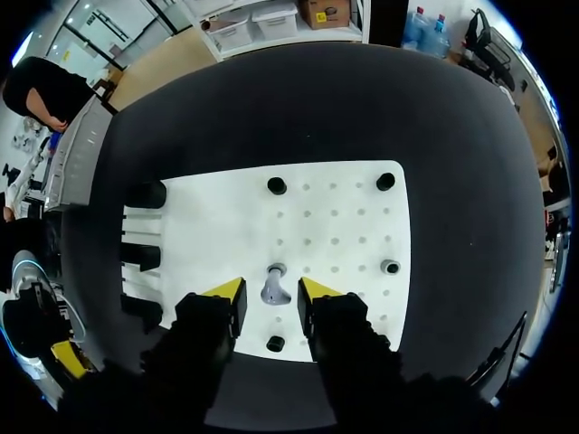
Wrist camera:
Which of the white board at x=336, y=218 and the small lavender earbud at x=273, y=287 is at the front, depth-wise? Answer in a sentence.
In the comparison between the white board at x=336, y=218 and the small lavender earbud at x=273, y=287, the closer to the camera is the small lavender earbud.
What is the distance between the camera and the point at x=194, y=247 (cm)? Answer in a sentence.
In camera coordinates, the point at x=194, y=247 has a depth of 15.2 cm.
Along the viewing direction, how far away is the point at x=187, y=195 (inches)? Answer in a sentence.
The distance from the camera to the point at x=187, y=195 is 6.4 in.
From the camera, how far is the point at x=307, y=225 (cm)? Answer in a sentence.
From the viewpoint of this photo, the point at x=307, y=225 is 13.4 cm away.
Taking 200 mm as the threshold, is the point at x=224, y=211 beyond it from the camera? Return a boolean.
false
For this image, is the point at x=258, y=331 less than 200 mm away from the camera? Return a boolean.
true
